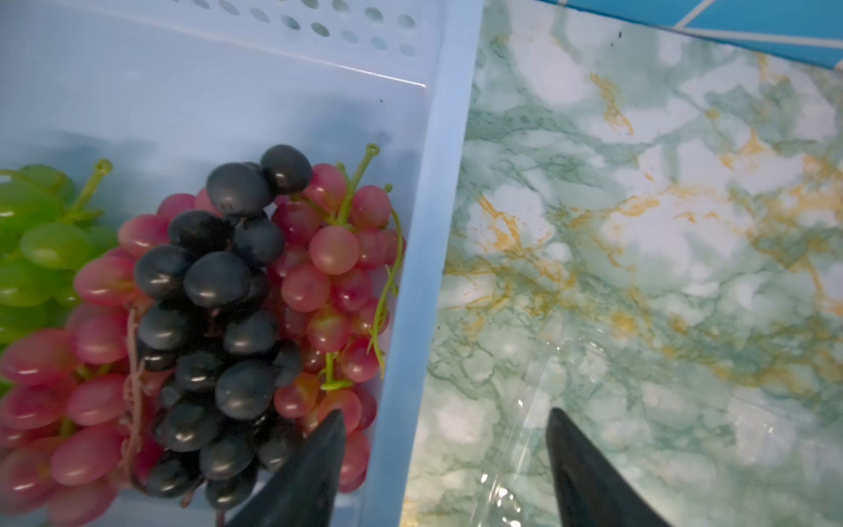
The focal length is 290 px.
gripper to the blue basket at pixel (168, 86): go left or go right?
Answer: Easy: left.
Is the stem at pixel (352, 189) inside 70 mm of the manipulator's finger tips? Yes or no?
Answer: no
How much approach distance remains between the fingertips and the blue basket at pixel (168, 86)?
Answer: Looks like 115 mm.
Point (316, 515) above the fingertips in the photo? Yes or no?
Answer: No.
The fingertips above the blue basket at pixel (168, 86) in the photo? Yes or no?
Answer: No.
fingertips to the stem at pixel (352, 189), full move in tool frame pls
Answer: You'd move 40 mm left, 54 mm up and 72 mm forward.
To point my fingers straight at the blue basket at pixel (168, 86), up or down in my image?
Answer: Nudge it up.
